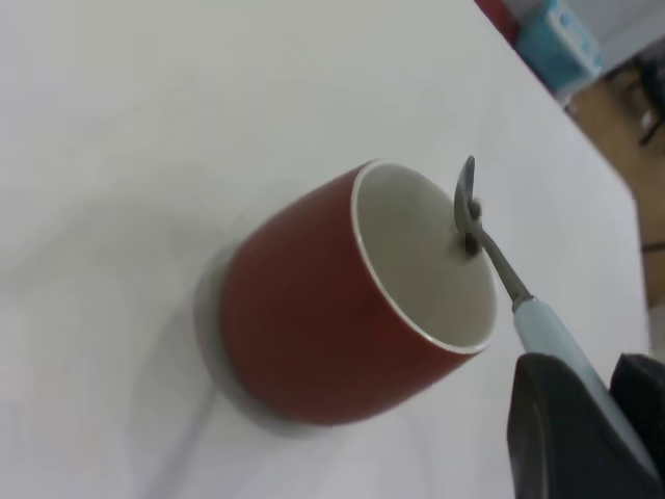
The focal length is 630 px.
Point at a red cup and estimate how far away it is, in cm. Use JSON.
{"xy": [356, 301], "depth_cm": 20.8}
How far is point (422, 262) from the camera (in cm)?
27.1
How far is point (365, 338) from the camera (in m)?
0.21
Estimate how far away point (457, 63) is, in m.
0.57
